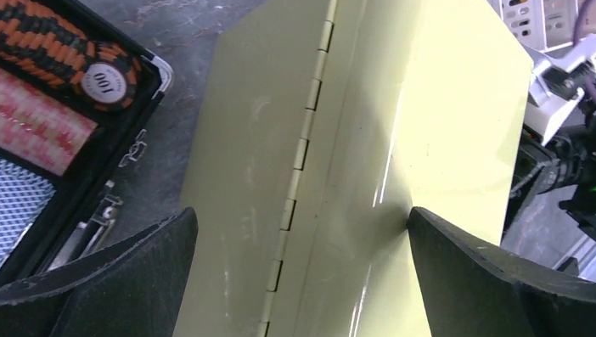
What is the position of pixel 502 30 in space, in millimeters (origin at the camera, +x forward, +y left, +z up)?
(185, -105, 71)

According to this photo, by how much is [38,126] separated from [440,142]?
0.214 metres

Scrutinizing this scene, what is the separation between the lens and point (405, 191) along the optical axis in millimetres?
146

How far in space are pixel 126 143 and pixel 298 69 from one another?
13.5cm

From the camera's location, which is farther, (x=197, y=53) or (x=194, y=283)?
(x=197, y=53)

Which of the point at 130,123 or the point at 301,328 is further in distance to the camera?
the point at 130,123

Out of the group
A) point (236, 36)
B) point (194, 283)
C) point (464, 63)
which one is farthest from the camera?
point (236, 36)

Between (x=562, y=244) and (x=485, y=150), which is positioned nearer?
(x=485, y=150)

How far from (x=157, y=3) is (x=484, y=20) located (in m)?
0.227

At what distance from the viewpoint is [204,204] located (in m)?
0.243

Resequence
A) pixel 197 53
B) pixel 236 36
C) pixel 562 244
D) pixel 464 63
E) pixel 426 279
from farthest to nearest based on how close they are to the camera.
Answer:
pixel 562 244 > pixel 197 53 > pixel 236 36 > pixel 464 63 > pixel 426 279

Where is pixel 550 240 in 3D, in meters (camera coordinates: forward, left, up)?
(0.621, -0.439, -0.126)

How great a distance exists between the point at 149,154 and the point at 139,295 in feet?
0.664

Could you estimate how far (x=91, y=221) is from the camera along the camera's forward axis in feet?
0.776

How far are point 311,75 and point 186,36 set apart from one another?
17.7cm

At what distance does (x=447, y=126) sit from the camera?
16.1cm

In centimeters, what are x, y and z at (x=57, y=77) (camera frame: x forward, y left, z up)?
(22.1, 14.4, 5.4)

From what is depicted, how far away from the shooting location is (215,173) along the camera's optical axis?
0.237m

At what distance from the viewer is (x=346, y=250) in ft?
0.441

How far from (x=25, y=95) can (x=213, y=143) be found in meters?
0.107

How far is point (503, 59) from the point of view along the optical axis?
190 millimetres

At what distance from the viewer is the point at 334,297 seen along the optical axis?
0.441 feet

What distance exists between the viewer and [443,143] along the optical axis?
6.30 inches
